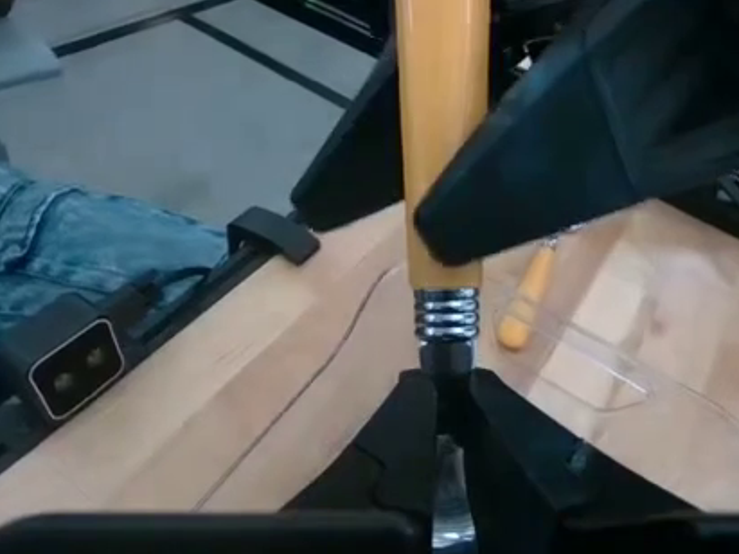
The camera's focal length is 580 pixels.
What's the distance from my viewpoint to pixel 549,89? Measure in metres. roughly 0.089 m
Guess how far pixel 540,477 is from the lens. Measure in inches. roughly 2.5 in
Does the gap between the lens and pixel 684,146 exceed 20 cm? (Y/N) N
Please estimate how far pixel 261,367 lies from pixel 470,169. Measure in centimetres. roughly 25.6 cm
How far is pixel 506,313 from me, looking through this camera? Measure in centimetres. roughly 37.7 cm
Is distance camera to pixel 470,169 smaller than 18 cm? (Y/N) Y
